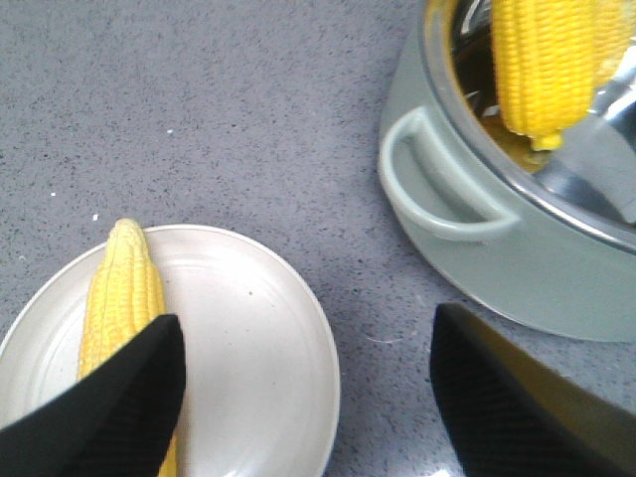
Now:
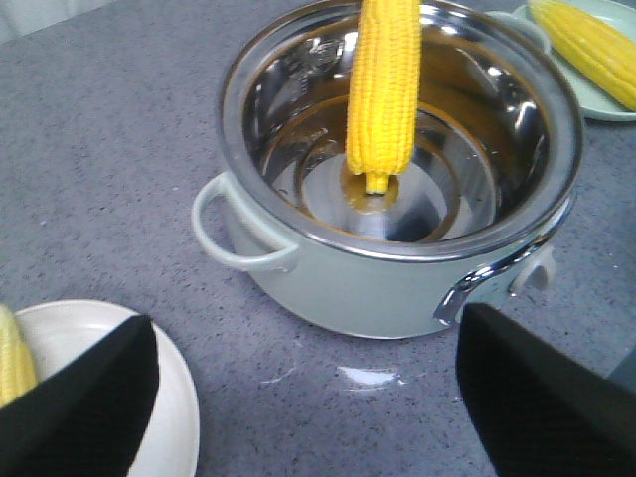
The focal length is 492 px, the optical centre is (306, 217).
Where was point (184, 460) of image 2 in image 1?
[319, 429]
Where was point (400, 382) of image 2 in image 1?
hidden
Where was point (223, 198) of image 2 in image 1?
[411, 139]
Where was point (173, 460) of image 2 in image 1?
[305, 425]
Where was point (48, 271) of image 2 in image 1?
[174, 188]
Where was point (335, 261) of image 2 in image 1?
[567, 245]
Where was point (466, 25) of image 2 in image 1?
out of view
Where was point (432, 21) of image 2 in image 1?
out of view
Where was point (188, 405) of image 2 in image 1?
[326, 368]
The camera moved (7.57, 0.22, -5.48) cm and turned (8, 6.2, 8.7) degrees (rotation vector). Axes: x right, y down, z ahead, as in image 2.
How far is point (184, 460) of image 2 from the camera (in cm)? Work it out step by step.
Same point in image 1: (319, 429)
Lens distortion: small
Without the rotation = (319, 429) rotated by (-8, -6.2, -8.7) degrees = (305, 515)
Shift in x = 305 - 184 = 121 px
Pixels from centre = 305 - 306 = -1 px
Depth = (focal length × move right - pixels from centre × move ahead) / shift = (492 × 7.57 - (-1) × (-5.48)) / 121 = (3724.44 - 5.48) / 121 = 3718.96 / 121 = 30.7 cm
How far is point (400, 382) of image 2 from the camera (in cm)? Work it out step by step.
Same point in image 1: hidden, so can't triangulate
Depth ≈ 36.1 cm
